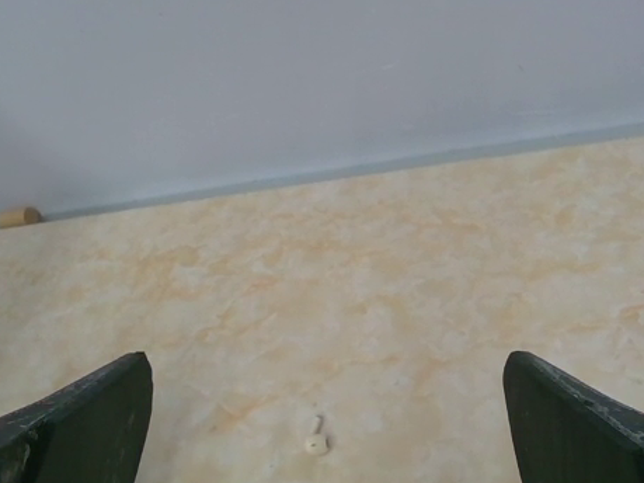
Operator: the spot at column 42, row 86 further from lens than the spot at column 504, row 205
Robot: yes
Operator: Which of the spot at column 135, row 308 and the spot at column 589, row 473 is at the greater distance from the camera?
Robot: the spot at column 135, row 308
Operator: If I'm looking through this camera, how far away is the spot at column 254, row 341?
Robot: 520 millimeters
Operator: Depth estimate for the spot at column 397, row 68, please.
Robot: 551 millimeters
